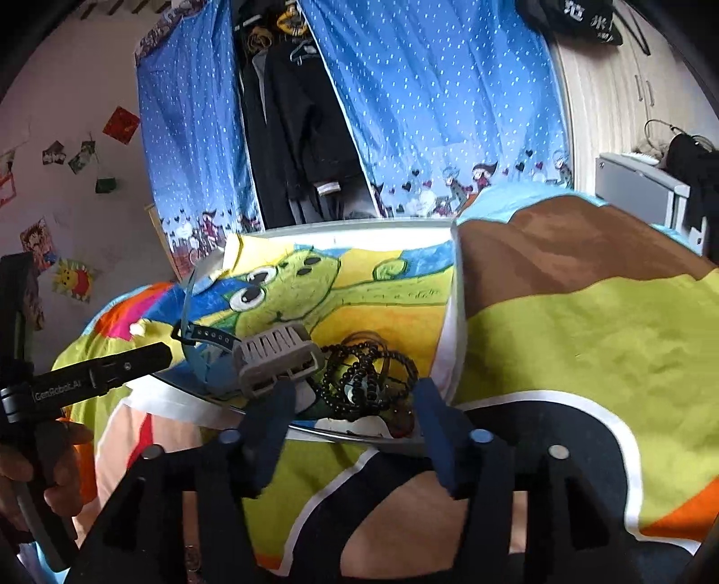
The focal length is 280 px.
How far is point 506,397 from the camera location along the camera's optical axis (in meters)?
0.168

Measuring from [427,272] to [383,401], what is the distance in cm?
16.0

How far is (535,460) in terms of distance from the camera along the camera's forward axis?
0.201 feet

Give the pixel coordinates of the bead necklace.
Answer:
(369, 376)

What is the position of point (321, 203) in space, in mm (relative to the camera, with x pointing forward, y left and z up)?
(984, 125, 412)

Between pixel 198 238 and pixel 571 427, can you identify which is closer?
pixel 571 427

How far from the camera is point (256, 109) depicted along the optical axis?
0.707 metres

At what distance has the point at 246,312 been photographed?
0.988ft

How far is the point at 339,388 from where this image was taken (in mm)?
182

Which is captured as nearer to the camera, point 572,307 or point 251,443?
point 251,443

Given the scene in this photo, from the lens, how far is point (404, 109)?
62.7 cm

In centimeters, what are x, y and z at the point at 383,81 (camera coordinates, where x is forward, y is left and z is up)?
(58.7, -8.2, 66.7)

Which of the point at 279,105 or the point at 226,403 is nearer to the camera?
the point at 226,403

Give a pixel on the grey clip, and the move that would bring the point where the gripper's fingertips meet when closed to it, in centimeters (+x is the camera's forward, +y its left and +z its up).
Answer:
(281, 354), offset (4.4, 4.9, 0.9)

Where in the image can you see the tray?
[452,341]

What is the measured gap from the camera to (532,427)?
147 mm

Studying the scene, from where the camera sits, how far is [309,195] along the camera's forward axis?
935 mm

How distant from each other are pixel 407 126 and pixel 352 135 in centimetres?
16.6

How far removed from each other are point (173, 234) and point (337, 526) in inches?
53.76

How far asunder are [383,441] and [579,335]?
0.546ft
